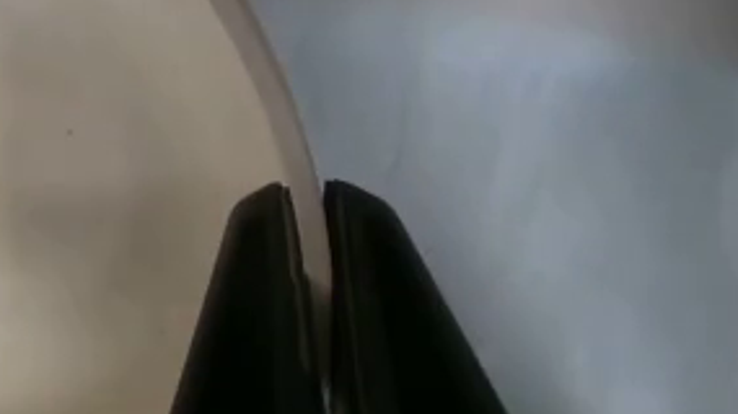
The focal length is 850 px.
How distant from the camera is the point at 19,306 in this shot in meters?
0.155

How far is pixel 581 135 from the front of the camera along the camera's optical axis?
0.646 metres

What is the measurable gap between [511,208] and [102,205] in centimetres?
51.8

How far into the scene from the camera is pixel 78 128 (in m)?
0.150

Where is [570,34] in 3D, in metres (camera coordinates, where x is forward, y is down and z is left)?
(0.521, -0.100, -0.115)

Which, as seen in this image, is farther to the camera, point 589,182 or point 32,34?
point 589,182

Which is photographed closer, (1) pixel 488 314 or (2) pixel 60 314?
(2) pixel 60 314

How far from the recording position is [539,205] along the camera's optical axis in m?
0.647

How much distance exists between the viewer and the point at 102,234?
152 millimetres

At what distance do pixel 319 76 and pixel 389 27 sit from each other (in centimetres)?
14.3

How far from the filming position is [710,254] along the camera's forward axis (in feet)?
2.099

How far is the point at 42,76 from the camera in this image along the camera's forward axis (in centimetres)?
14.8

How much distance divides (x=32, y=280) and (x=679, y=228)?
0.562m

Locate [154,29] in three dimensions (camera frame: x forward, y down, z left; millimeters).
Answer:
(137, -29, 36)

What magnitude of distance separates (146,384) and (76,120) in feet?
0.163

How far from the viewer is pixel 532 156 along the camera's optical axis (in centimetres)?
64.8

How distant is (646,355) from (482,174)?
0.569ft

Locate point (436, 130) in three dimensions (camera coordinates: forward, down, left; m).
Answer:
(0.652, -0.057, -0.047)

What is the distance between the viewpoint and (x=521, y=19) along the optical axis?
521 millimetres
